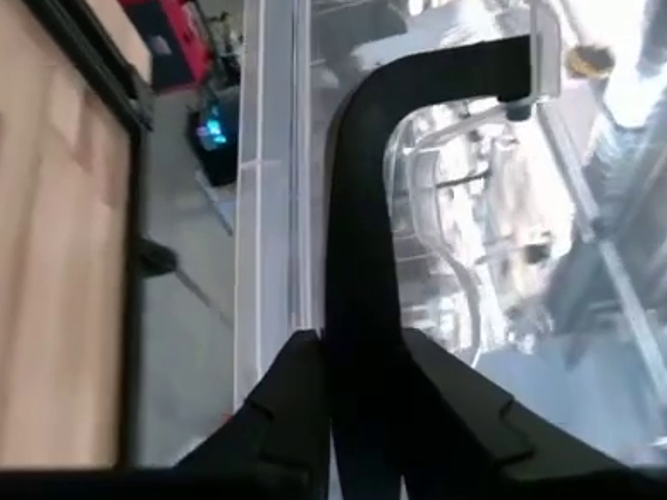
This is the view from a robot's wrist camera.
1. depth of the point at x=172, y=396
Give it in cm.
227.7
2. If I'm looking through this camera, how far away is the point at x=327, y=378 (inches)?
3.4
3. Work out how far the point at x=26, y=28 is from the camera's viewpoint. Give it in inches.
19.5
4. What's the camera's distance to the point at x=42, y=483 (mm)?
33
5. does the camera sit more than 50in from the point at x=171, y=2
yes
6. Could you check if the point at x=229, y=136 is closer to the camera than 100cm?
no
